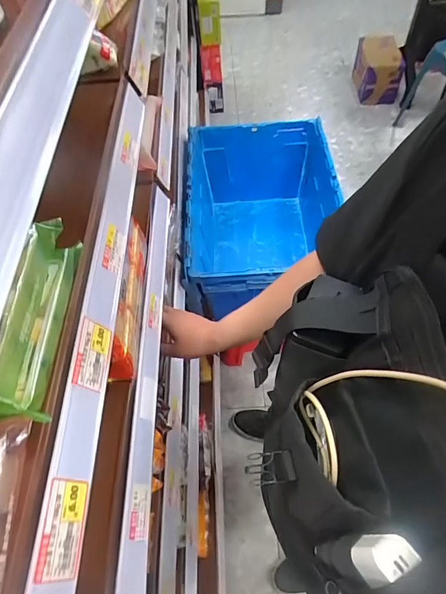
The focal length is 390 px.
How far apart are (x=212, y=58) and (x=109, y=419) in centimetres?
265.3

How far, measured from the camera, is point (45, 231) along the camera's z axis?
0.357 metres

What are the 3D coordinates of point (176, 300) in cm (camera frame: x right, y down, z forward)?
(-11.4, 0.9, 96.2)

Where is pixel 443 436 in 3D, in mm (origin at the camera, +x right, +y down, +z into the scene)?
(132, 84, 225)

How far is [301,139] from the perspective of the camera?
4.294 ft

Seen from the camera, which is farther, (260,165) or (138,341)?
(260,165)

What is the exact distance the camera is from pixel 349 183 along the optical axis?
2383mm

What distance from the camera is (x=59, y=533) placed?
296 millimetres

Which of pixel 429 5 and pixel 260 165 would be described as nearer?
pixel 260 165

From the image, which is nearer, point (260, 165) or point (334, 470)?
point (334, 470)

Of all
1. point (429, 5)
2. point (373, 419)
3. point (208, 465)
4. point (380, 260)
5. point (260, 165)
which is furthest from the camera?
point (429, 5)

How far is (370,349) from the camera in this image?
0.926 feet

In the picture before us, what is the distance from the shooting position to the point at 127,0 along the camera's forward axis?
0.807 metres

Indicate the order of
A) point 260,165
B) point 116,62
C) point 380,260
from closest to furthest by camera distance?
1. point 380,260
2. point 116,62
3. point 260,165

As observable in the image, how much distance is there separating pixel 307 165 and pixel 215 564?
132.0 cm

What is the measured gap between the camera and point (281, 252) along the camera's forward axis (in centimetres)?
136.6

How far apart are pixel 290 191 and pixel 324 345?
125.6 cm

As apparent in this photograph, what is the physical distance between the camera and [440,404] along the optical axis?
227 millimetres

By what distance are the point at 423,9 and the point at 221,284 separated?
7.121 ft

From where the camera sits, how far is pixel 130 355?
1.782 feet

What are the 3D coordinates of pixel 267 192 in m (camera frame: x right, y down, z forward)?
(0.167, -0.387, 1.458)

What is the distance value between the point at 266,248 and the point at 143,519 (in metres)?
1.039

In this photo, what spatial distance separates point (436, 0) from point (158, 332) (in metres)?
2.598
